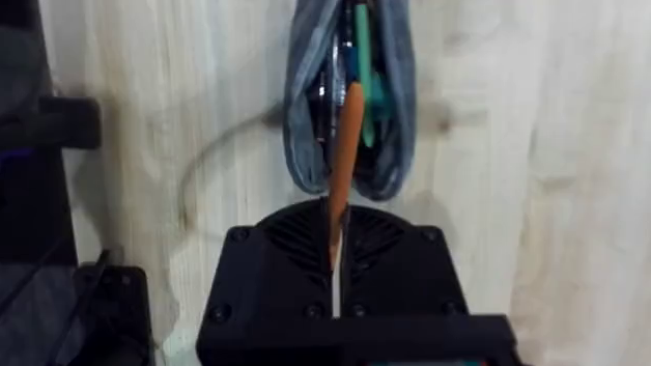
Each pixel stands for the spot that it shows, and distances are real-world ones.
Question: What's the as-the-crow-flies distance from pixel (65, 201) to pixel (589, 102)?
Answer: 51.4 centimeters

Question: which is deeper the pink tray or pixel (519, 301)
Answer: Not in the image

Question: Say the depth of the green pen.
Answer: 31.0 centimeters

